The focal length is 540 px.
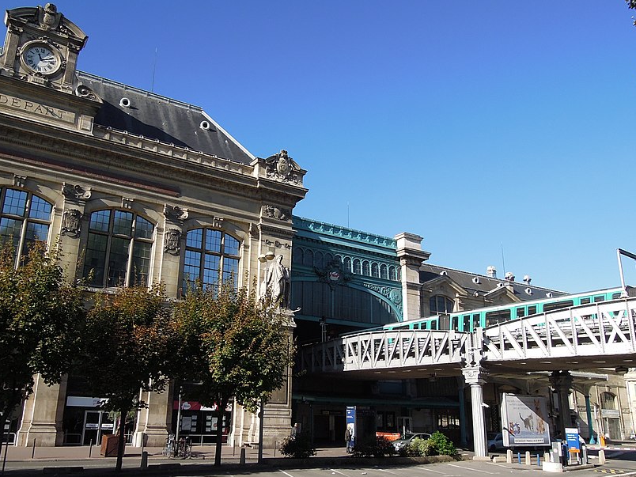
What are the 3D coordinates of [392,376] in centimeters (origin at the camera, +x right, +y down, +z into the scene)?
(575, 1065, 4254)

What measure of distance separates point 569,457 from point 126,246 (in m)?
29.7

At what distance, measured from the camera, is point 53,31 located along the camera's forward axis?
1410 inches

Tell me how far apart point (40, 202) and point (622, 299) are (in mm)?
33401

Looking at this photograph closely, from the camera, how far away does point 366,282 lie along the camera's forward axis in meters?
49.2

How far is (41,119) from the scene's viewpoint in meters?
33.9

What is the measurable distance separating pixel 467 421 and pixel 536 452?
17.8m

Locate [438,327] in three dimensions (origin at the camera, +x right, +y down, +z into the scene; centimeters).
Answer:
(829, 617, 3811)

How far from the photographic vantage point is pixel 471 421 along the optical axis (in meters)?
54.1

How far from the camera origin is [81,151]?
35.0 meters

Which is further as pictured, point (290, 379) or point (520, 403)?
point (290, 379)

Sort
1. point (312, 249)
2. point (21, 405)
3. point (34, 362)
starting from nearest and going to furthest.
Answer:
point (34, 362) < point (21, 405) < point (312, 249)

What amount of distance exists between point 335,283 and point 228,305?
68.2ft

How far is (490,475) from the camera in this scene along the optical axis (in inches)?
982

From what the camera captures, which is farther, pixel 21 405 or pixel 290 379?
pixel 290 379

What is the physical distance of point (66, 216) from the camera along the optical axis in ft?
110

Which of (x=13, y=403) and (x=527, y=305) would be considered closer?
(x=13, y=403)

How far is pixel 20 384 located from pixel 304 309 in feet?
86.1

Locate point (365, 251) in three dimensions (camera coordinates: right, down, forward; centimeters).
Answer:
(425, 122, 4989)

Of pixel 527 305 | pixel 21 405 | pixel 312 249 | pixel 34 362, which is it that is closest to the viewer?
pixel 34 362

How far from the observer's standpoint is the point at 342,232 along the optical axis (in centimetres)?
4907

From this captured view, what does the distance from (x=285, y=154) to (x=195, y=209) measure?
9.09 metres

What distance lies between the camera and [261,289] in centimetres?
3958
